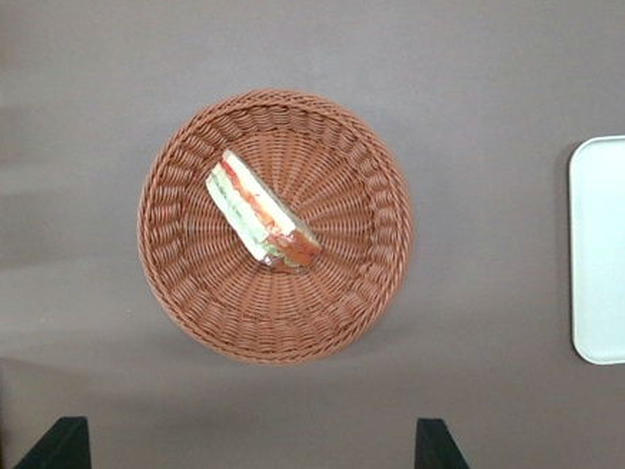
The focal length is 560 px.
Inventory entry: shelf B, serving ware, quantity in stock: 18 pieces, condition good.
Which of the basket at x=180, y=286 and point x=451, y=468 is the camera farther from? The basket at x=180, y=286, I'd say.
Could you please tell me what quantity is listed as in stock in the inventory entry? The entry lists 18 pieces in stock.
Is point x=245, y=206 farther from the camera than point x=471, y=203? no
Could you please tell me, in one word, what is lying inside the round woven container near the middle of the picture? Sandwich
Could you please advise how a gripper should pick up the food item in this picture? Gently, without squeezing it.
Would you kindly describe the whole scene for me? A wrapped sandwich with red, white and green layers lies in a round brown wicker basket on a plain grey surface. Part of a pale, round-cornered tray is visible at the right edge, and two dark gripper fingers show at the bottom.
